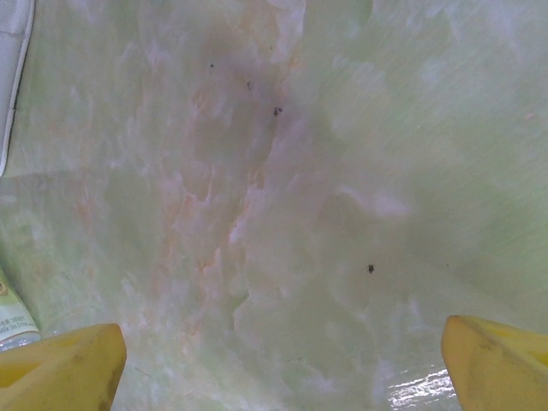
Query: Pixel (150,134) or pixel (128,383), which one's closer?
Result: pixel (150,134)
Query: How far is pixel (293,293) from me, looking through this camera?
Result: roughly 14.9 cm
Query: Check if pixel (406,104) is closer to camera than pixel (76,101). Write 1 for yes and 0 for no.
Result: 1
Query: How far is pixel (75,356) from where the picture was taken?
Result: roughly 7.4 cm
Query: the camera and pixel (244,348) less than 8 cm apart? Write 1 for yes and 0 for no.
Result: 0
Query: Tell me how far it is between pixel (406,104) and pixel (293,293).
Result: roughly 9.0 cm
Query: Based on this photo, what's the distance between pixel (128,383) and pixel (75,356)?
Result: roughly 24.0 cm
